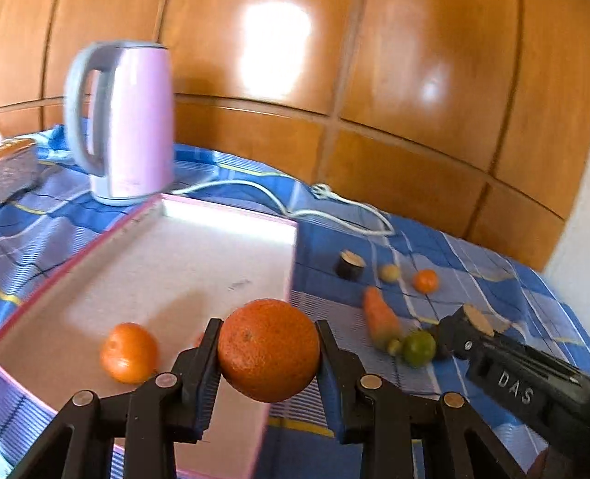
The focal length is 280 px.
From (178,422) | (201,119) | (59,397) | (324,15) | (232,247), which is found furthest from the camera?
(201,119)

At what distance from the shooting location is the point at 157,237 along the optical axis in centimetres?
30.4

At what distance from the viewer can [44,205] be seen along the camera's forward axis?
12.39 inches

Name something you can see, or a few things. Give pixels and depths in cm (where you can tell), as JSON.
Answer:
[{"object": "pink-rimmed tray", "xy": [177, 272], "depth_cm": 26.0}, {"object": "carrot", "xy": [380, 316], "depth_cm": 25.3}, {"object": "small orange", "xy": [129, 353], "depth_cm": 13.5}, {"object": "pink kettle", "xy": [127, 125], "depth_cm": 30.9}, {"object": "glittery box", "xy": [0, 171]}]

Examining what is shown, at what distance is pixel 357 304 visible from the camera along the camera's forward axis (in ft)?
0.974

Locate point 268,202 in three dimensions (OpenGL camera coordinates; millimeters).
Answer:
(-45, 63, -478)

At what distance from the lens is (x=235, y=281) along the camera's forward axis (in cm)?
27.0

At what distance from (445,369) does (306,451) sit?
0.555ft

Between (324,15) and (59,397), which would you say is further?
(324,15)

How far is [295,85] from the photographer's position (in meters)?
0.486

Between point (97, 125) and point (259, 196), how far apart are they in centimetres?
29.4

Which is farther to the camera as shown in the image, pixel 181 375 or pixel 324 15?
pixel 324 15

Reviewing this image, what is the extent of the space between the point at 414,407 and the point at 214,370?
66 millimetres

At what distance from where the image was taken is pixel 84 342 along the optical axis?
15.6cm

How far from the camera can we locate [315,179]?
1.874 feet

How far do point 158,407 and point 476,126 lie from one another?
2.217 ft

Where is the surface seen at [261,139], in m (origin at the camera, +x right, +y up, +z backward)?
(-0.063, 0.198, -0.537)

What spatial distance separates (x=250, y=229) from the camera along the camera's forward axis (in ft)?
1.167
